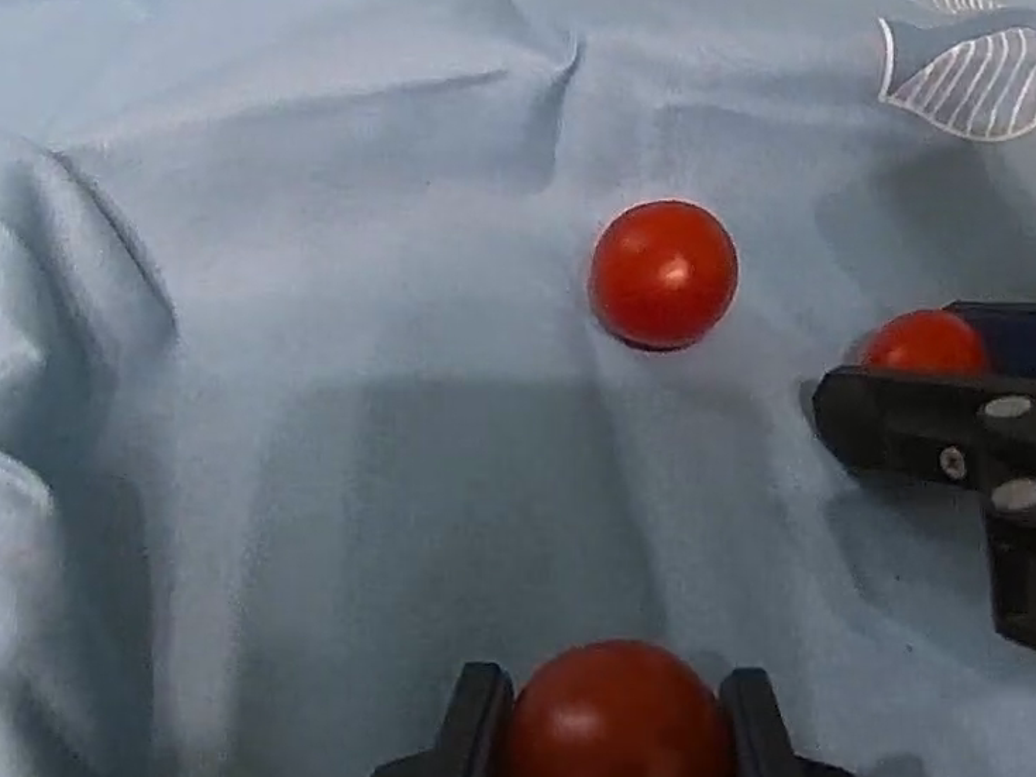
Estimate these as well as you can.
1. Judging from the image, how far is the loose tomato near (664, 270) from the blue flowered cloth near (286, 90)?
82 millimetres
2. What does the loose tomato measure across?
27 millimetres
